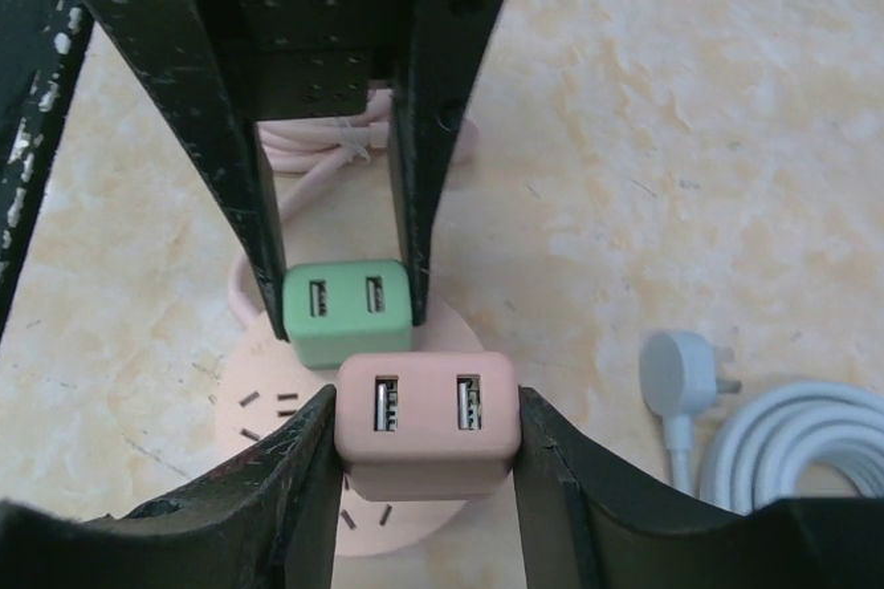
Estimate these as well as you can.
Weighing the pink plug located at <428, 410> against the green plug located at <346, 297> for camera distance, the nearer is the pink plug.
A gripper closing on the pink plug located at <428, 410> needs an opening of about 4 centimetres.
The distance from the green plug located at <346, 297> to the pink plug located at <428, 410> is 7 centimetres.
